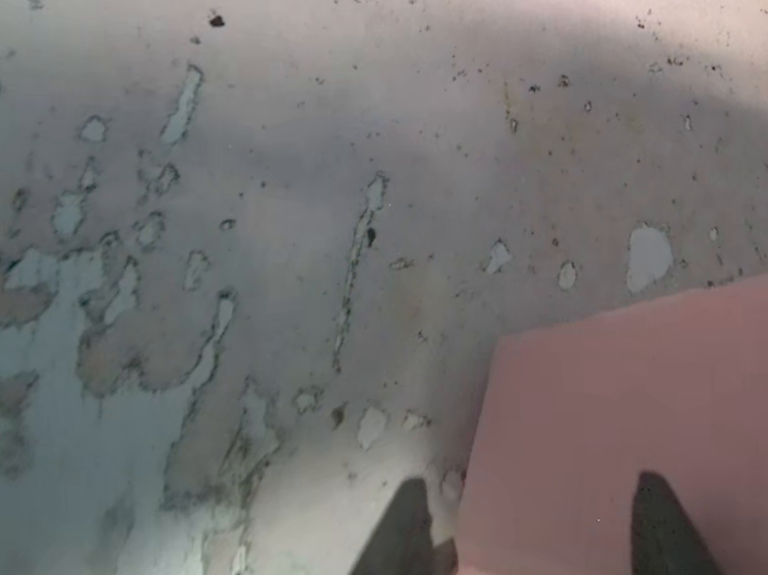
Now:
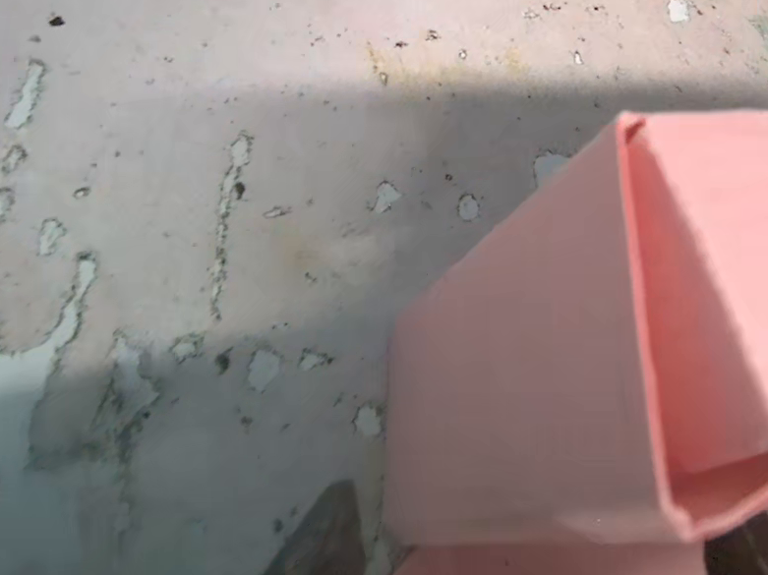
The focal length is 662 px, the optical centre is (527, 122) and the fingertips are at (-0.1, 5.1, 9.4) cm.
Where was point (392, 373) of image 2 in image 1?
[475, 436]
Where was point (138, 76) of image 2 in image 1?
[289, 96]
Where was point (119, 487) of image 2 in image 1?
[239, 531]
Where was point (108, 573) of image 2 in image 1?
out of view
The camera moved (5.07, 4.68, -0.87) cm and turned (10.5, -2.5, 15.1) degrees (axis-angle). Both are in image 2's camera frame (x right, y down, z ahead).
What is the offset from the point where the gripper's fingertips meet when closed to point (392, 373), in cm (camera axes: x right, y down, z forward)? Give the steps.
Match in image 1: (475, 436)
Lens distortion: small
With the camera's turn undone = (475, 436) rotated by (-10.5, 2.5, -15.1) degrees = (610, 599)
Disparity in y = 599 - 373 = 226 px
Pixels from centre = 599 - 122 = 477 px
Depth = (focal length * move down - pixels from centre * move ahead) / disparity = (662 * 4.68 - 477 * (-0.87)) / 226 = (3098.16 - (-414.99)) / 226 = 3513.15 / 226 = 15.5 cm
Right of the camera ~ -3.2 cm
Down from the camera ~ 5.5 cm
Offset = (right, down, depth) - fingertips = (-3.2, 5.5, 15.5) - (-0.1, 5.1, 9.4) = (-3.1, 0.4, 6.1) cm
Between the fingers? no
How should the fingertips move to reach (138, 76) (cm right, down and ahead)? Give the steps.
Match in image 1: (289, 96)
Lens distortion: small
With the camera's turn undone = (289, 96) rotated by (-10.5, 2.5, -15.1) degrees = (334, 276)
Disparity in y = 276 - 76 = 200 px
Pixels from centre = 276 - 122 = 154 px
Depth = (focal length * move down - pixels from centre * move ahead) / disparity = (662 * 4.68 - 154 * (-0.87)) / 200 = (3098.16 - (-133.98)) / 200 = 3232.14 / 200 = 16.2 cm
Right of the camera = (x - centre x) * depth / focal length = (138 - 527) * 16.2 / 662 = -9.5 cm
Down from the camera = (y - centre y) * depth / focal length = (76 - 122) * 16.2 / 662 = -1.1 cm
Offset = (right, down, depth) - fingertips = (-9.5, -1.1, 16.2) - (-0.1, 5.1, 9.4) = (-9.4, -6.2, 6.8) cm
Between the fingers? no
